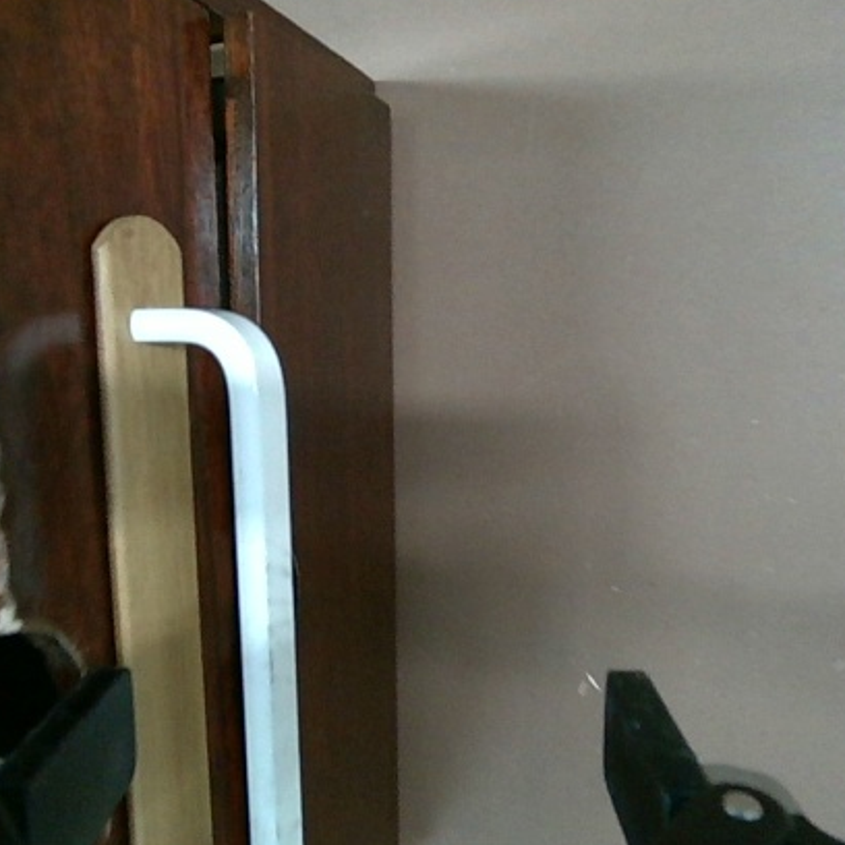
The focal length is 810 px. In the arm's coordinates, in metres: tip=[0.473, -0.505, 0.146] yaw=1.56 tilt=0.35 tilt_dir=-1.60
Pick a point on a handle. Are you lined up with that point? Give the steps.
Handle: at (239, 346)
Where the gripper would land: (533, 531)
Gap right in the picture ≈ -0.031 m
Gap up in the picture ≈ 0.075 m
Picture right, in the arm's axes = (cos(yaw), sin(yaw)) = (cos(1.56), sin(1.56)) = (0.011, 1.000)
Picture up, in the arm's axes = (-sin(yaw), cos(yaw)) = (-1.000, 0.011)
Move = gap right * picture right + gap up * picture up = -0.031 * (0.011, 1.000) + 0.075 * (-1.000, 0.011) = (-0.075, -0.030) m
Goal = tip + move = (0.473, -0.505) + (-0.075, -0.030) = (0.398, -0.535) m
Length of the move = sqrt((-0.075)^2 + (-0.030)^2) = 0.081 m
Lined up (within 0.02 m)? 0.081 >= 0.02, so no
